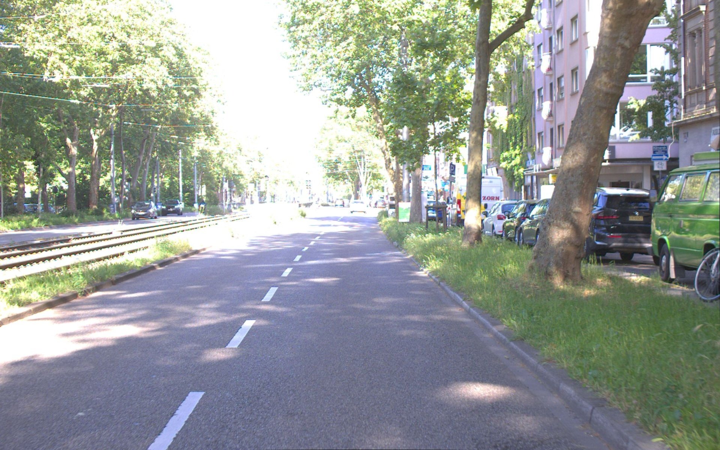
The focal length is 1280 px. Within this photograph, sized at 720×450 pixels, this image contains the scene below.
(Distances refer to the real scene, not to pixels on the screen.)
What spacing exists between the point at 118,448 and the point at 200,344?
5.44 meters

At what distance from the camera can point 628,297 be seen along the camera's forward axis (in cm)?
1677

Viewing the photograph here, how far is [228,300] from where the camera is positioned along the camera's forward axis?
18.8 metres

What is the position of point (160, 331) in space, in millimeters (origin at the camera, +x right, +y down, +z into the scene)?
(-2229, 1245, 14521)

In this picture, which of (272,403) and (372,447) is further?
(272,403)

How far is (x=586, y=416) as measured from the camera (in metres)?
9.22

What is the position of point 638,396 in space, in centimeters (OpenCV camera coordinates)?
(185, 115, 846)

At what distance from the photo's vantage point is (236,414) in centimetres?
910

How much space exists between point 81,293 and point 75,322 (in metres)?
3.34

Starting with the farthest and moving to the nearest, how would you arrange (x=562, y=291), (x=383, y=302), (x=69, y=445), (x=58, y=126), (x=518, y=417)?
1. (x=58, y=126)
2. (x=383, y=302)
3. (x=562, y=291)
4. (x=518, y=417)
5. (x=69, y=445)

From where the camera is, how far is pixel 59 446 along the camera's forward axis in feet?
25.9

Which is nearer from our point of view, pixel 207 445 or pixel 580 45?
pixel 207 445

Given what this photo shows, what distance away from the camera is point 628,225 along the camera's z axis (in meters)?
26.5

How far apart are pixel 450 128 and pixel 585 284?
24.5 metres

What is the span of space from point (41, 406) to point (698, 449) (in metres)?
4.91

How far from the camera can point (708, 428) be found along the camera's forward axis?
7367 millimetres

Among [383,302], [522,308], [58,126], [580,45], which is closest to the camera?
[522,308]

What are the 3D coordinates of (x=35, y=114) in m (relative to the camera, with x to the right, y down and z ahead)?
(-19.96, -6.53, 79.67)

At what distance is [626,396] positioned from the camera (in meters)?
8.65

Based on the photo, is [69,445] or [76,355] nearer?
[69,445]

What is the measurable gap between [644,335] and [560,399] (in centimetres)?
204

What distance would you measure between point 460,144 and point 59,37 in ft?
94.9

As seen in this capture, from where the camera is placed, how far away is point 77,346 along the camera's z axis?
42.5 feet
